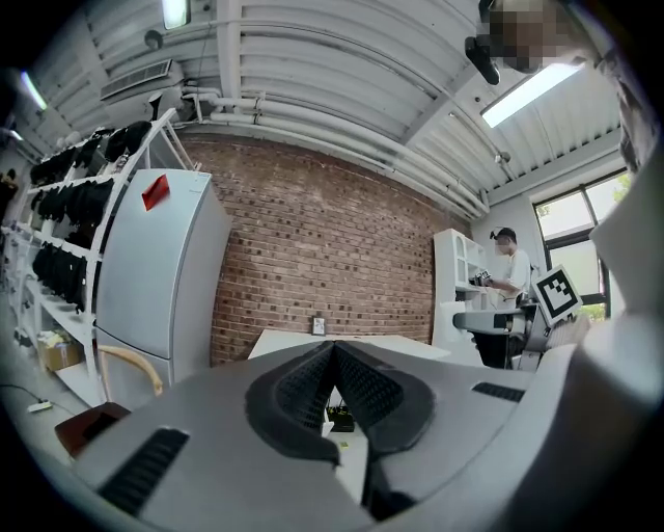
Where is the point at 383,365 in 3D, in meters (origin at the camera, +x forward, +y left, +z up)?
(0.072, -0.027, -0.052)

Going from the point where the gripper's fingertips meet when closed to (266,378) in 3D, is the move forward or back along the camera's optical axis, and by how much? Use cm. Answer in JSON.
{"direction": "back", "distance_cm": 5.0}

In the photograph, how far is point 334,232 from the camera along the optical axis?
1.388 meters

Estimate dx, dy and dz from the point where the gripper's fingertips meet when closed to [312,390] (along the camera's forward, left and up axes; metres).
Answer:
(-0.029, 0.020, -0.022)

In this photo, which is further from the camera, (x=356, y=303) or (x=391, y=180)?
(x=391, y=180)

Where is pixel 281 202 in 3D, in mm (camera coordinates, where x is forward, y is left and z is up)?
(1276, 435, 559)

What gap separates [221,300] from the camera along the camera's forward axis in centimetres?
101.8

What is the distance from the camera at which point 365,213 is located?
152.8cm

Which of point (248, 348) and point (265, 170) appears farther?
point (265, 170)

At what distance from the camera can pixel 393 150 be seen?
1308mm

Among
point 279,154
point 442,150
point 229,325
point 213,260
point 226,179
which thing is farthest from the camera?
point 442,150

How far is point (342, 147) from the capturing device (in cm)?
137.9

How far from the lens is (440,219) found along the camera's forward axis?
1.950m

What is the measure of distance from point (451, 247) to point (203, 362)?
2431 millimetres

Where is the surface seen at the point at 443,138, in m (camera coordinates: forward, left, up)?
(1.334, -1.338, 1.533)

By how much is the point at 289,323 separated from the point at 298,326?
2.74 inches

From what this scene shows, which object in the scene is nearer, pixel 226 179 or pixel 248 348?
pixel 248 348

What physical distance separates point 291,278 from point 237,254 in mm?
466

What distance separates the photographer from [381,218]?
158.2cm

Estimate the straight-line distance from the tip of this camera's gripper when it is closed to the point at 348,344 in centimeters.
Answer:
0.9

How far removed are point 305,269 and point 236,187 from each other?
0.954 meters

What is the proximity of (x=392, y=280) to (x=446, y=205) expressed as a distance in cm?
169.6

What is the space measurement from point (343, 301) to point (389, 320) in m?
0.520

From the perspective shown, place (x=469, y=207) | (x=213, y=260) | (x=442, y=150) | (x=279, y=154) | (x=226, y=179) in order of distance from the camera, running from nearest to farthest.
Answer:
1. (x=213, y=260)
2. (x=226, y=179)
3. (x=279, y=154)
4. (x=442, y=150)
5. (x=469, y=207)

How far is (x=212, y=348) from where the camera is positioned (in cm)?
93.2

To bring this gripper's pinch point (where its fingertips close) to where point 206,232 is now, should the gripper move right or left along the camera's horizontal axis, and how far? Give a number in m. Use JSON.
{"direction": "left", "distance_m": 0.673}

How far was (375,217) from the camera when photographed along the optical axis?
1.559 metres
